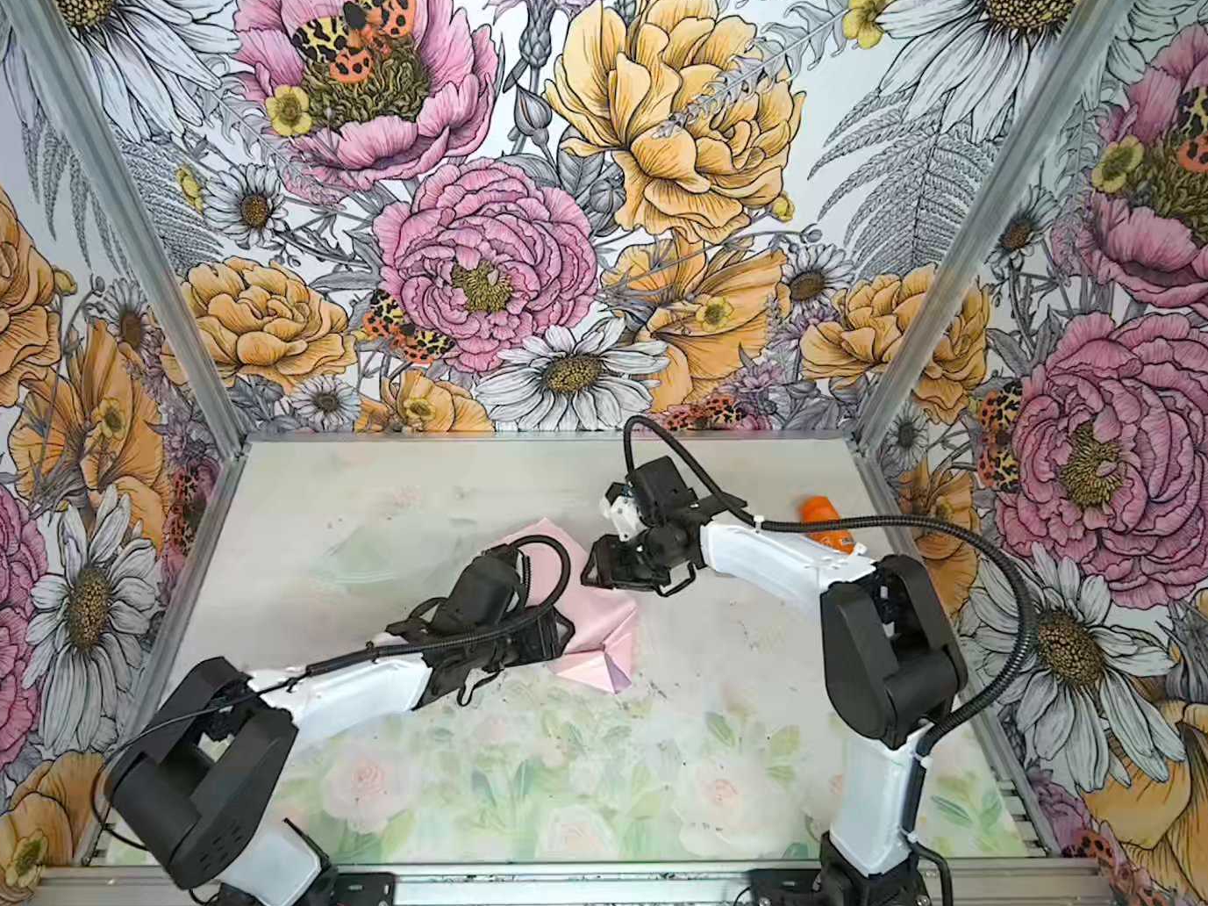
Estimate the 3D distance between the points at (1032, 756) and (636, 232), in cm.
90.1
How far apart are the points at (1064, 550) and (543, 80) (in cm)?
88.5
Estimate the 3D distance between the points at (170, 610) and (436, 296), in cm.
65.9
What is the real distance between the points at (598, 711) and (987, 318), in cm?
80.4
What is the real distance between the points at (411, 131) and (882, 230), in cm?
69.8
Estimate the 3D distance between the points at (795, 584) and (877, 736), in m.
0.14
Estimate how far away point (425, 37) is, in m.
0.81
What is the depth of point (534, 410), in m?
1.25
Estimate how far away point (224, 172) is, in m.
0.92
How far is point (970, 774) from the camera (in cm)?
85.0
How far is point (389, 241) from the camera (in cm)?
99.6
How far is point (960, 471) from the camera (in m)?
1.03
